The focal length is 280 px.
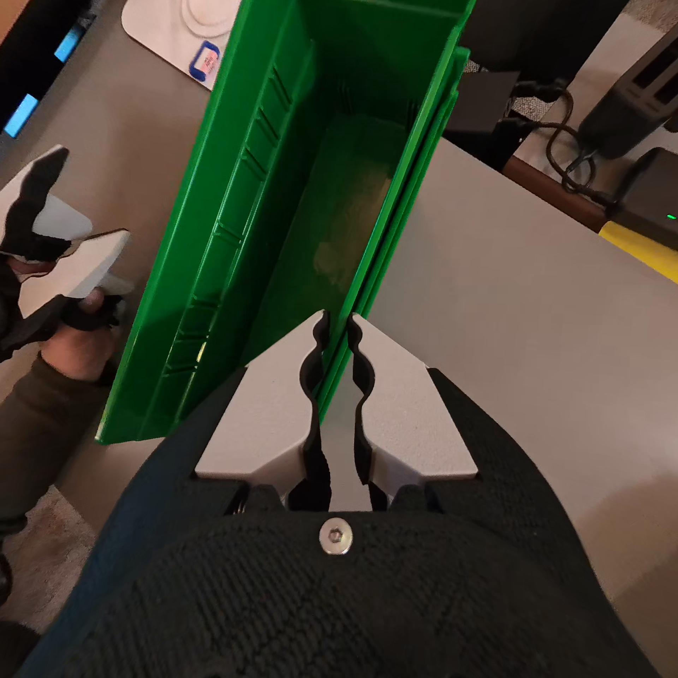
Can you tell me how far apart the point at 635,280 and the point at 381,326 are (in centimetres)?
22.7

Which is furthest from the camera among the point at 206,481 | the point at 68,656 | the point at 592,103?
the point at 592,103

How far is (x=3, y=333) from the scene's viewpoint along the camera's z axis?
21.5 cm

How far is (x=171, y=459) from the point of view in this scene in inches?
2.65

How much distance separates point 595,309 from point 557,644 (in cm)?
30.6

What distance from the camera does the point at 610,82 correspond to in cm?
26.2

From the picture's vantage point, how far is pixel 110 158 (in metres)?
0.352

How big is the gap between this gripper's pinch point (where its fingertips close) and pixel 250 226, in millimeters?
96

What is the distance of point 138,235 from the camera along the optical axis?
34.0 cm

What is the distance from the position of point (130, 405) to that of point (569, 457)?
1.136ft

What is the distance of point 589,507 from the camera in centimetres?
25.1

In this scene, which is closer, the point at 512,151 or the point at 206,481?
the point at 206,481

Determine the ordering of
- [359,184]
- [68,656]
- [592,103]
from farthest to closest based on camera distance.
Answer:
[592,103] > [359,184] > [68,656]

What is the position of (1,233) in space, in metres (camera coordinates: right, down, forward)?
(-0.257, -0.080, 0.217)

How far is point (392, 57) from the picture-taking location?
16.5cm

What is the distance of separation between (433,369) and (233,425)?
0.064 metres

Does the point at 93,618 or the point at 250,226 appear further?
the point at 250,226

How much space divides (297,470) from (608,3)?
0.412 meters

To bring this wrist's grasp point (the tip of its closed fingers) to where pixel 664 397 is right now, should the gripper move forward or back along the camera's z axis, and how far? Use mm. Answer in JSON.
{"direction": "forward", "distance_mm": 92}

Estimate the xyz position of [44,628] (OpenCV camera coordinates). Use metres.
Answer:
(-1.166, 1.145, 1.126)

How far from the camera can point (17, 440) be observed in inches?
11.33

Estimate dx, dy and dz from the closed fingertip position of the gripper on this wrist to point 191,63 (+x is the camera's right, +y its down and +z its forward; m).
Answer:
(-0.166, -0.297, 0.168)

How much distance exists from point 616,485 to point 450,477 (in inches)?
11.85

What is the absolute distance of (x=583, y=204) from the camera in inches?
10.36

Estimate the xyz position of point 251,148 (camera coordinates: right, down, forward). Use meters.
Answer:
(-0.052, -0.115, 0.171)

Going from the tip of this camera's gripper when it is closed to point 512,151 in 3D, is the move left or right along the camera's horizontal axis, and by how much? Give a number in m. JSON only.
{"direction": "right", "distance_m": 0.176}

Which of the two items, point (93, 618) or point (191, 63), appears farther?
point (191, 63)
